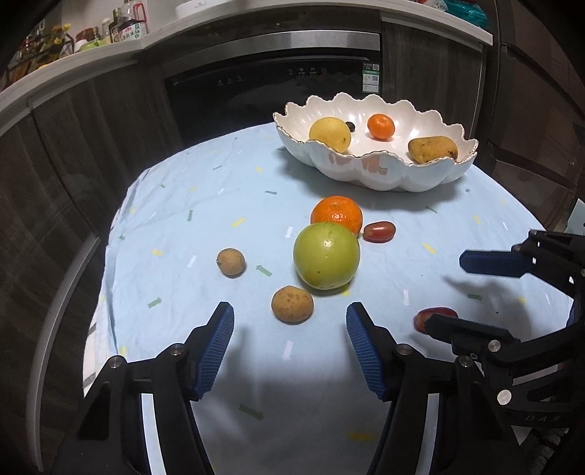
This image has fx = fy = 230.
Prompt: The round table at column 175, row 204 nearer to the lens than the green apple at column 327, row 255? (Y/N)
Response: N

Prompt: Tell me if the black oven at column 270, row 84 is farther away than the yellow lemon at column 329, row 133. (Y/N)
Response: Y

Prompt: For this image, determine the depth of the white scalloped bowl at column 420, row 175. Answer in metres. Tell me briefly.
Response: Maybe 0.179 m.

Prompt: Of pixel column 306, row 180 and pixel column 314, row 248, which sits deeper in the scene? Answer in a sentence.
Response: Pixel column 306, row 180 is deeper.

